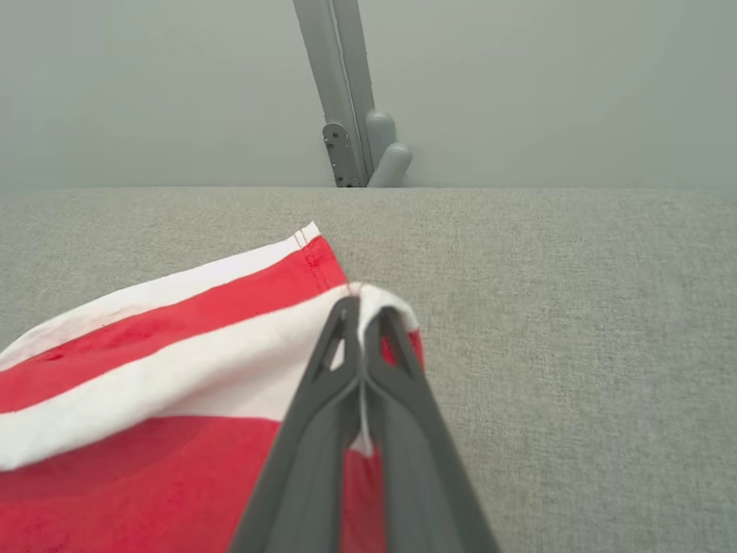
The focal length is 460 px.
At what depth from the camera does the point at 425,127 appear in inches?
24.86

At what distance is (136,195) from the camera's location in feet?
1.335

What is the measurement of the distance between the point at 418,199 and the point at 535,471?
0.673 ft

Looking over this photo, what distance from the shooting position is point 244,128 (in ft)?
2.206

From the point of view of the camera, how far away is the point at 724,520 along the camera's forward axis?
0.191 m

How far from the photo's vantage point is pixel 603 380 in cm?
23.4

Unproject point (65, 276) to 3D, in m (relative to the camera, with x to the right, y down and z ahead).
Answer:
(-0.227, 0.000, 0.335)

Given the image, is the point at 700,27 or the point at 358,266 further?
the point at 700,27

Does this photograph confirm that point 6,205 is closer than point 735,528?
No

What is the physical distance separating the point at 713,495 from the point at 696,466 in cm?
1.2

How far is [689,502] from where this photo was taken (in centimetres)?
19.7

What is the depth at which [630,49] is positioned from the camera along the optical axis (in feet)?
1.648

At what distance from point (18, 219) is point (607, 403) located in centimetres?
48.3

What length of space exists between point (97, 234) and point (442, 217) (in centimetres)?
27.6

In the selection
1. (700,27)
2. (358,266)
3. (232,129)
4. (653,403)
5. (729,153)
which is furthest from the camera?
(232,129)

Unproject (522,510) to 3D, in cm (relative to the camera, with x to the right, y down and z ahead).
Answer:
(6.6, 10.0, 20.2)

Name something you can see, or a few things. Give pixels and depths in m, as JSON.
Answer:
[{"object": "pale wall", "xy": [637, 48], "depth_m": 0.501}, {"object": "grey post", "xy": [345, 76], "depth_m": 0.593}]

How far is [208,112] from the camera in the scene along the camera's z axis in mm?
660
